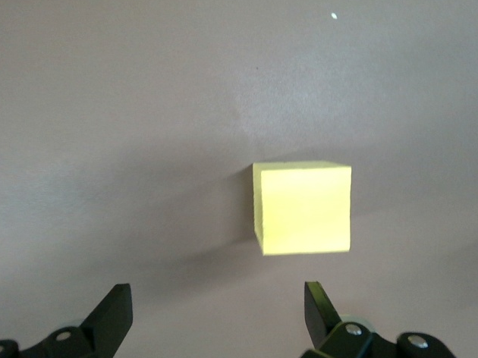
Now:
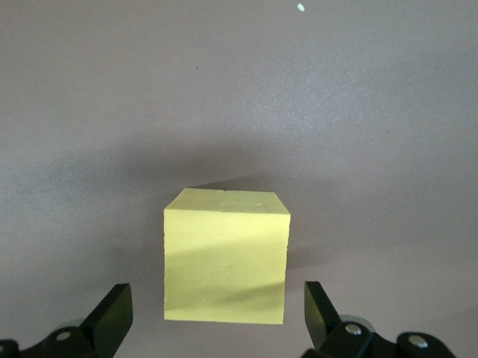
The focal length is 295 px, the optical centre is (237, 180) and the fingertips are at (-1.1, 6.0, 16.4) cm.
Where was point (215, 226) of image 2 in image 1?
[298, 180]
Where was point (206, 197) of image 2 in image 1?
[279, 165]
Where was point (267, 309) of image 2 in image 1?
[338, 239]
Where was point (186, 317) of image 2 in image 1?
[279, 251]
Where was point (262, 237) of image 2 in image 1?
[332, 186]
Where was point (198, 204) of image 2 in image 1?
[280, 167]
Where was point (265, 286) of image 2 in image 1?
[335, 222]
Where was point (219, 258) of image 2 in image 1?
[301, 204]
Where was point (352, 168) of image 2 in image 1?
[380, 137]
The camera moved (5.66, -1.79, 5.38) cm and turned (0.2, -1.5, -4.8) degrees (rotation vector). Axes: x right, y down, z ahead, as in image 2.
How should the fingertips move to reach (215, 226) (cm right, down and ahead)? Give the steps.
Match in image 1: (298, 180)
Lens distortion: small
With the camera's turn undone = (298, 180) rotated by (-0.2, 1.5, 4.8) degrees = (306, 186)
Disparity in x = 306 - 215 = 91 px
Pixels from centre = 306 - 237 = 69 px
Depth = (focal length * move right - pixels from centre * move ahead) / disparity = (295 * 5.66 - 69 * 5.38) / 91 = (1669.7 - 371.22) / 91 = 1298.48 / 91 = 14.3 cm
Right of the camera = (x - centre x) * depth / focal length = (215 - 237) * 14.3 / 295 = -1.1 cm
Down from the camera = (y - centre y) * depth / focal length = (226 - 180) * 14.3 / 295 = 2.2 cm
Offset = (right, down, depth) - fingertips = (-1.1, 2.2, 14.3) - (-1.1, 6.0, 16.4) = (0.0, -3.8, -2.1) cm
Between the fingers? no
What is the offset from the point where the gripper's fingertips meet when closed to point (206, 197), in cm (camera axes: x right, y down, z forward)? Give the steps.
Match in image 1: (279, 165)
Lens distortion: small
With the camera's turn undone = (279, 165) rotated by (-0.2, 1.5, 4.8) degrees = (288, 170)
Disparity in x = 288 - 206 = 82 px
Pixels from centre = 288 - 237 = 51 px
Depth = (focal length * move right - pixels from centre * move ahead) / disparity = (295 * 5.66 - 51 * 5.38) / 82 = (1669.7 - 274.38) / 82 = 1395.32 / 82 = 17.0 cm
Right of the camera = (x - centre x) * depth / focal length = (206 - 237) * 17.0 / 295 = -1.8 cm
Down from the camera = (y - centre y) * depth / focal length = (197 - 180) * 17.0 / 295 = 1.0 cm
Offset = (right, down, depth) - fingertips = (-1.8, 1.0, 17.0) - (-1.1, 6.0, 16.4) = (-0.7, -5.0, 0.6) cm
Between the fingers? no
